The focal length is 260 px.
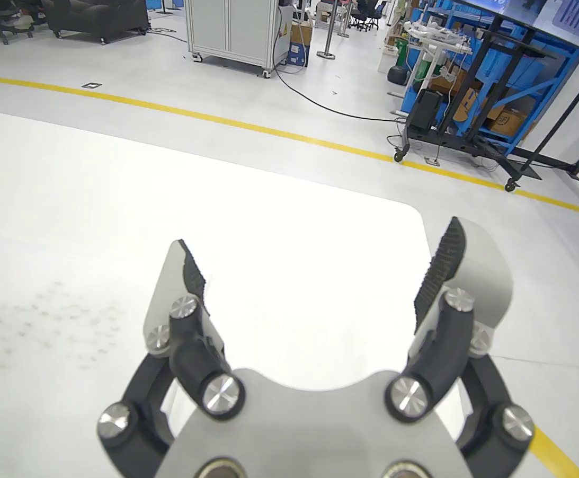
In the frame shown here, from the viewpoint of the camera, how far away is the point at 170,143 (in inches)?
68.11

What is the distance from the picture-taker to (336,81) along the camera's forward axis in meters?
3.134

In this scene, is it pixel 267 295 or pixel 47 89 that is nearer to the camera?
pixel 267 295

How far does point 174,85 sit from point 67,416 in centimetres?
286.8

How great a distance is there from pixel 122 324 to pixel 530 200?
2711 mm

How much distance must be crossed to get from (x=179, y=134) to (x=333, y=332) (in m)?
1.957

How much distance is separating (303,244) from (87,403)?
270mm

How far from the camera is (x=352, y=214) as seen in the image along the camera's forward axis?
0.404m

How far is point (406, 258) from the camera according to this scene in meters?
0.356

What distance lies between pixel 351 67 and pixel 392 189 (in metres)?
3.068

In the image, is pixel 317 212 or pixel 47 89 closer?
pixel 317 212

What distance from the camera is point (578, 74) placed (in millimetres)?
1820

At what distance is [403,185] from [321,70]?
260.2 centimetres

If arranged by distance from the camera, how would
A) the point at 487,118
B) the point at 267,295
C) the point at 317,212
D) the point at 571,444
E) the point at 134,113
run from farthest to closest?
the point at 487,118, the point at 134,113, the point at 571,444, the point at 317,212, the point at 267,295

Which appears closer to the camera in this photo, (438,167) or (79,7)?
(438,167)

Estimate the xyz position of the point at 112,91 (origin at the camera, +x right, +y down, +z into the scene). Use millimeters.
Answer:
(-1532, -1269, 2140)

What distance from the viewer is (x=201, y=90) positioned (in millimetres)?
2388

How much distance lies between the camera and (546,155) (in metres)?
2.377

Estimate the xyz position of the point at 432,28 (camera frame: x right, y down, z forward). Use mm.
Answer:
(1522, -2240, 2364)

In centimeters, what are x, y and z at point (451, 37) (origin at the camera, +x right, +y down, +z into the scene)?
(170.8, -211.6, 232.7)

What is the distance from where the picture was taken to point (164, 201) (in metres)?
0.376

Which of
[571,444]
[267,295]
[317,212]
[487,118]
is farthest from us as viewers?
[487,118]

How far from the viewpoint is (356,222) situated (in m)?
0.394
